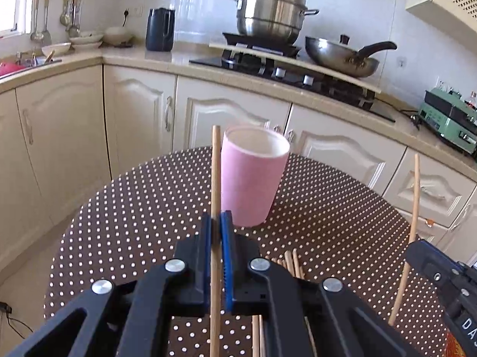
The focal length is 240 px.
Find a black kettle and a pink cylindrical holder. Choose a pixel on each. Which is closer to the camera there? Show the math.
Black kettle: at (161, 19), depth ≈ 98.4 cm
Pink cylindrical holder: at (254, 177), depth ≈ 26.1 cm
Compare the depths: 26.1 < 98.4
Closer to the camera: pink cylindrical holder
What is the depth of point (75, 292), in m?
0.181
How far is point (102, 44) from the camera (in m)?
1.271
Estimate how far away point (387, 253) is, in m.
0.269
